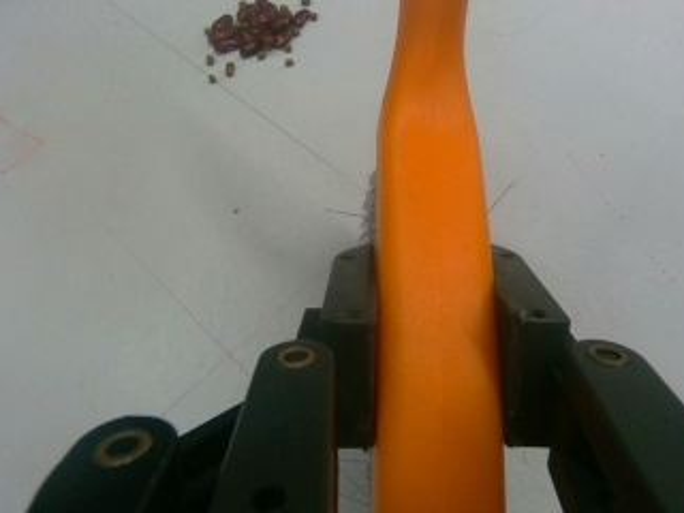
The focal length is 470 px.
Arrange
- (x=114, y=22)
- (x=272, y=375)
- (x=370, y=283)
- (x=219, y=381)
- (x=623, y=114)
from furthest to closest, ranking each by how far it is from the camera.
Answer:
(x=114, y=22), (x=623, y=114), (x=219, y=381), (x=370, y=283), (x=272, y=375)

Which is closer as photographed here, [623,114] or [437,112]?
[437,112]

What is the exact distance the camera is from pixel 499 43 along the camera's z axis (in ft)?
0.873

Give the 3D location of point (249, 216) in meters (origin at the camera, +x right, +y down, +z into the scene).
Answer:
(-0.041, -0.018, 0.215)

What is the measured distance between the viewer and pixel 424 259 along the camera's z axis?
0.088 meters

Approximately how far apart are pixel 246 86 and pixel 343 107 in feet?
0.179

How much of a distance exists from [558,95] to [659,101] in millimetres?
55

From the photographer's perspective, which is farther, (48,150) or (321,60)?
(321,60)

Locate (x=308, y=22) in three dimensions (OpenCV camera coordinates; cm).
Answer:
(-1.9, -14.1, 28.1)

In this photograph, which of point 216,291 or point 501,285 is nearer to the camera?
point 501,285

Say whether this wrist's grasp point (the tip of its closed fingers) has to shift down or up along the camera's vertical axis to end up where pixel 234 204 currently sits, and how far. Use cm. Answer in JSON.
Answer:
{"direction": "up", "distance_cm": 3.0}

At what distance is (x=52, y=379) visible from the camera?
0.601 ft

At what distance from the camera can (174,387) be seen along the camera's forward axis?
17.9 centimetres

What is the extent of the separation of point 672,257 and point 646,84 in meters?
0.113

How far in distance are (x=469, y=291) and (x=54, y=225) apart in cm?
20.2

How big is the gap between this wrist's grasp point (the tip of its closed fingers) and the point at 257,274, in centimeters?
10.4

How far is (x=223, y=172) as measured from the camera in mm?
228

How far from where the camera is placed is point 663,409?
2.21 inches

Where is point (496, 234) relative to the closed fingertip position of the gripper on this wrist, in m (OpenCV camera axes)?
(0.051, -0.017, 0.093)

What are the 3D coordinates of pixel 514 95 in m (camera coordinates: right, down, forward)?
(0.094, -0.088, 0.245)

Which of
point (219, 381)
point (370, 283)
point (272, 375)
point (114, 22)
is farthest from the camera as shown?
point (114, 22)

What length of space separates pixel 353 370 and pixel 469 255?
0.031 metres

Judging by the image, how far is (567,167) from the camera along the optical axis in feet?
0.721

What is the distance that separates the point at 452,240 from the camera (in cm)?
9.0

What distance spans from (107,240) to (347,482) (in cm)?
14.4

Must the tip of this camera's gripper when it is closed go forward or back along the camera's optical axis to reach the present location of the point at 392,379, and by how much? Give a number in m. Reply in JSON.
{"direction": "back", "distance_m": 0.031}

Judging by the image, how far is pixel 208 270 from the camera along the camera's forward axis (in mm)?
203
